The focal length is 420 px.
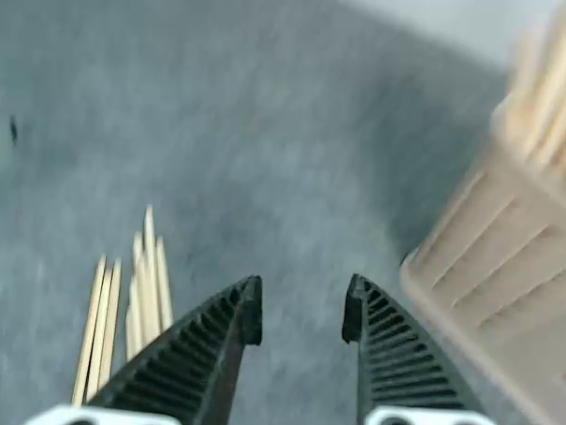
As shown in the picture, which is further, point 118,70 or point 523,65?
point 118,70

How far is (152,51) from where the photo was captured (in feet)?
1.289

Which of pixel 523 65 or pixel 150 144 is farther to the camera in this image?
pixel 150 144

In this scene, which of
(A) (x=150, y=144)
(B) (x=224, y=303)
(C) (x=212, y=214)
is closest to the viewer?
(B) (x=224, y=303)

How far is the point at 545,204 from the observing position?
0.497ft

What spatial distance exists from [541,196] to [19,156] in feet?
1.140

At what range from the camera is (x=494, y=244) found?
0.189 metres

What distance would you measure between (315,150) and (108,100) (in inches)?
7.10

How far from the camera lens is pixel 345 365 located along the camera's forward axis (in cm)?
25.4

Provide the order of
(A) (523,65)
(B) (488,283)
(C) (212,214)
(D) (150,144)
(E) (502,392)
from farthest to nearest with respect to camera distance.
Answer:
(D) (150,144)
(C) (212,214)
(E) (502,392)
(B) (488,283)
(A) (523,65)

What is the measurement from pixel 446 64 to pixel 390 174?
0.146 metres

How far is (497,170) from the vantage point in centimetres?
16.2

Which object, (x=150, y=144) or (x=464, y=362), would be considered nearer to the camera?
(x=464, y=362)

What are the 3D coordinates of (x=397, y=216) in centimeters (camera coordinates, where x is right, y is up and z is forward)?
(8.4, -0.3, 30.7)

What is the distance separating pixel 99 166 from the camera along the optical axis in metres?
0.325

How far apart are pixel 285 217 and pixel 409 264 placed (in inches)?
3.59

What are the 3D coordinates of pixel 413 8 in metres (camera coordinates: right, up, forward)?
(0.132, 0.205, 0.422)

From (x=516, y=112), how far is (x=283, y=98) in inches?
9.26

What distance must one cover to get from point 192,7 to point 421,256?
0.340m

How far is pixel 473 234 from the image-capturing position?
197 millimetres

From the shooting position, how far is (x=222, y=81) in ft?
1.228

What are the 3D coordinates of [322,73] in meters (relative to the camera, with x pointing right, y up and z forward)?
(0.036, 0.127, 0.383)

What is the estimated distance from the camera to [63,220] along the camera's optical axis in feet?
0.989
